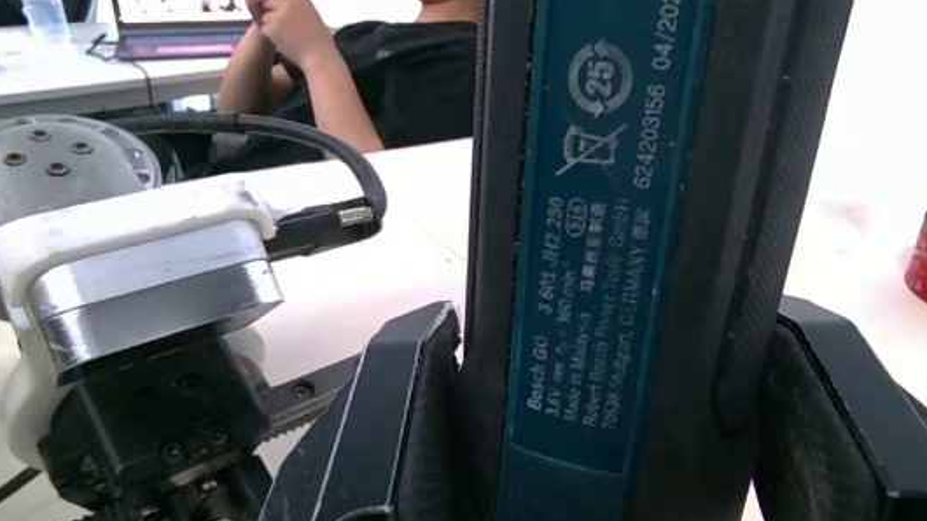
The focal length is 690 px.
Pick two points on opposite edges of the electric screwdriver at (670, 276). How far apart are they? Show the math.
True size ≈ 3.2 cm
Edges: (472, 266), (783, 283)
Size in pixels = √((783 - 472)² + (283 - 266)²) = 311 px
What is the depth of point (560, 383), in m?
0.070
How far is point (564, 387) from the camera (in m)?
0.070
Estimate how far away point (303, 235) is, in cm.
14.9
